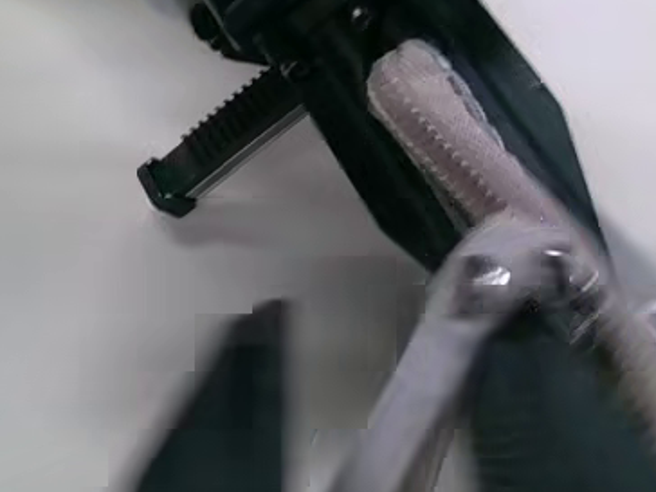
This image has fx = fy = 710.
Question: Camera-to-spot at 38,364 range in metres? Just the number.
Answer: 0.137

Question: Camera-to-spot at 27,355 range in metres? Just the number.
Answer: 0.138

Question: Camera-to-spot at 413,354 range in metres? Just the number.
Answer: 0.081

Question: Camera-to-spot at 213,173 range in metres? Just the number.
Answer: 0.151

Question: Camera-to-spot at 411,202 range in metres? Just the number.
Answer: 0.114

